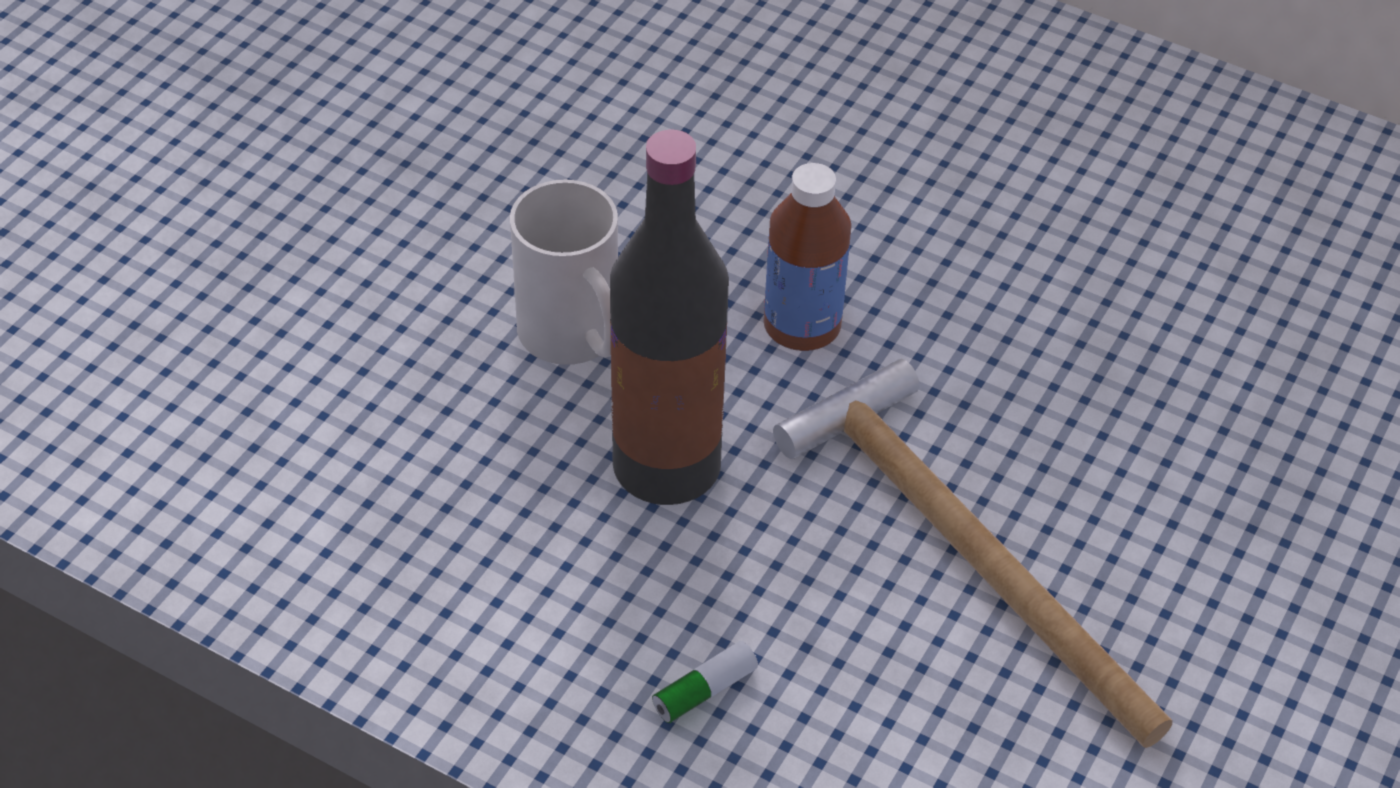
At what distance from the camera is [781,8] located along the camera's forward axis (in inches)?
74.29

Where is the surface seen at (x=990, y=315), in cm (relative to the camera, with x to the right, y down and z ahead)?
(21.6, -5.8, 166.3)

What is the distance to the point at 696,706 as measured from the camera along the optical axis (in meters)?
1.428

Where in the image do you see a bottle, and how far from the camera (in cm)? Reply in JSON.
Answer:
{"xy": [668, 338], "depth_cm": 141.1}

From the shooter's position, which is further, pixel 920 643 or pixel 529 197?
pixel 529 197

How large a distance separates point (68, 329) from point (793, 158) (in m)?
0.569

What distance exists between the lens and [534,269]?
5.102ft

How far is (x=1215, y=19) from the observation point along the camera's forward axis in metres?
1.830

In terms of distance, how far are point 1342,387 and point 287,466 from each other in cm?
75.8

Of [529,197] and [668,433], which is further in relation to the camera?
[529,197]

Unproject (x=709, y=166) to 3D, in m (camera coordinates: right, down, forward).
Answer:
(0.007, -0.179, 1.761)

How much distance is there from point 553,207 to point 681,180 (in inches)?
10.91

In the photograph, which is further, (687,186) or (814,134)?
(814,134)

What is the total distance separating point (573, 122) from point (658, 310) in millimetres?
433

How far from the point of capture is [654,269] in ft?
4.546

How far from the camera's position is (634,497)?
1.545 meters

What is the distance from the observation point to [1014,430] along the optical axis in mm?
1591

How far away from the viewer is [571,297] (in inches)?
61.79
